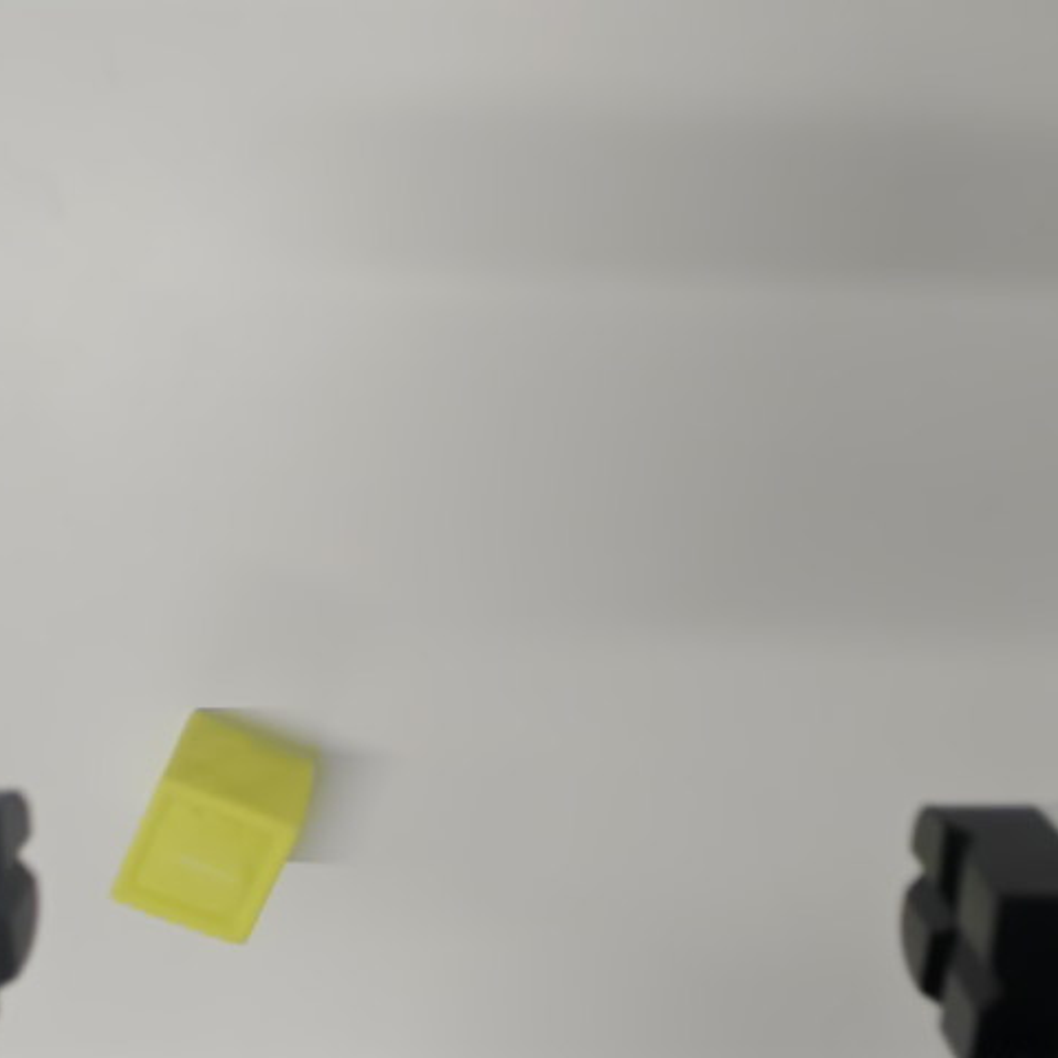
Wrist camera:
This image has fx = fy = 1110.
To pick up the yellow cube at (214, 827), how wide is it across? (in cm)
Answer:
Around 6cm
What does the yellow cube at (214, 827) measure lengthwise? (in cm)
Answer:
Around 8cm
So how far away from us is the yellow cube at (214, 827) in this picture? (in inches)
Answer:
Around 16in
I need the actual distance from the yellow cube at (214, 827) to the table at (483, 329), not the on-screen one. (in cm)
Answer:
Around 21cm
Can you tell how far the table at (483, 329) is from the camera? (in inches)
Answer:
Around 16in
